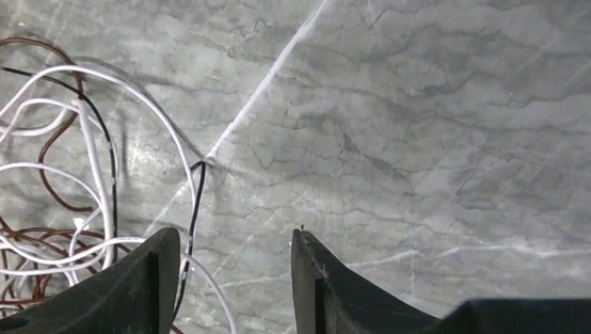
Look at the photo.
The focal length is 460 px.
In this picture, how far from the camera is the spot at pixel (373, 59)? ~15.8 cm
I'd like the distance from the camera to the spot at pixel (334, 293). ~8.7 cm
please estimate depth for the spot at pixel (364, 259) ~18.4 cm
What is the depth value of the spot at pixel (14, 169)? ~19.8 cm
